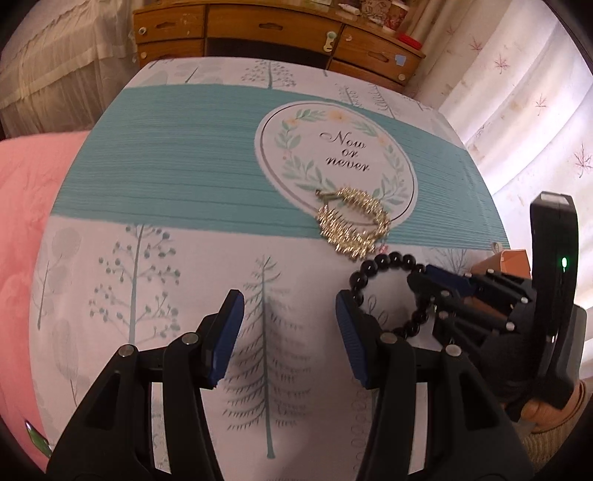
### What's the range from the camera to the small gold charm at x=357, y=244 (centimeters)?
18.8

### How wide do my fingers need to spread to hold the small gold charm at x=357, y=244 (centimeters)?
7.0

